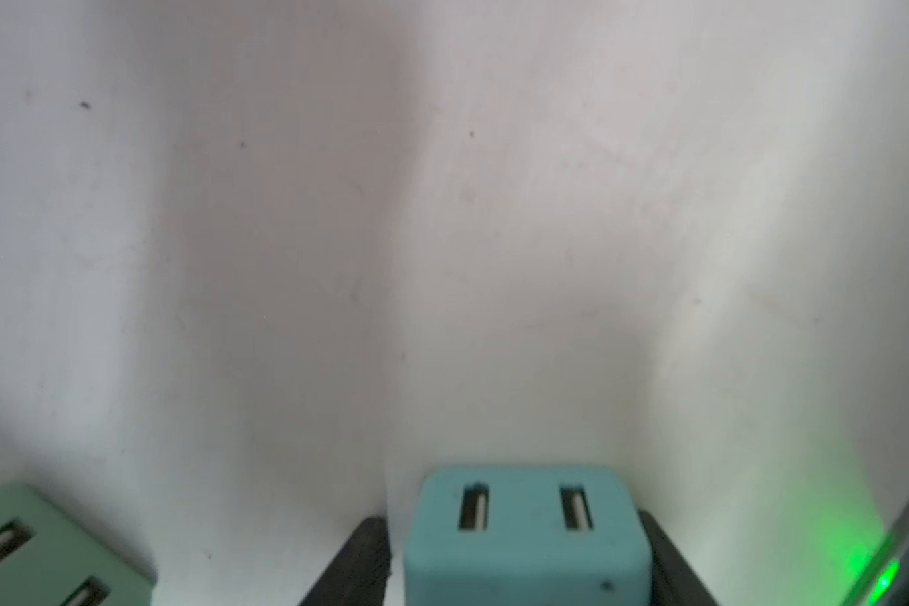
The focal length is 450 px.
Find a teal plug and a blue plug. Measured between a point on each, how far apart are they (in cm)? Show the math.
Teal plug: at (5, 601), depth ≈ 8.2 cm
Blue plug: at (528, 549), depth ≈ 7.1 cm
Difference across the image ≈ 9.7 cm
Depth difference = 8.2 − 7.1 = 1.1 cm
Straight-line distance = √(difference across the image² + depth difference²) = √(9.7² + 1.1²) = 9.8 cm
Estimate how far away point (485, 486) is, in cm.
8.6
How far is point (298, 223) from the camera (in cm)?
8.1
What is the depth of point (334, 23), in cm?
7.4
